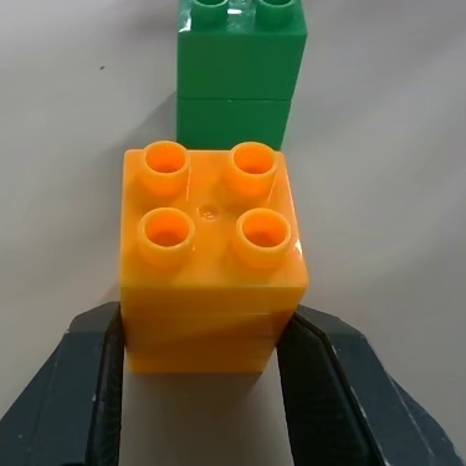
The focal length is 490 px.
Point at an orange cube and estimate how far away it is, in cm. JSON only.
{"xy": [211, 261], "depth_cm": 8.6}
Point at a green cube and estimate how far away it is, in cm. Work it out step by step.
Position in the image: (242, 39)
Opposite edges: (178, 44), (305, 44)
Apparent size = 305 - 178 = 127 px
Physical size ≈ 3.2 cm
Distance from the camera = focal length · physical size / apparent size = 490 · 3.2 / 127 = 12.3 cm
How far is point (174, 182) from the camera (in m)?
0.09
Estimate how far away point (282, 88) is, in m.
0.13
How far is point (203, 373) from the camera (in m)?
0.11
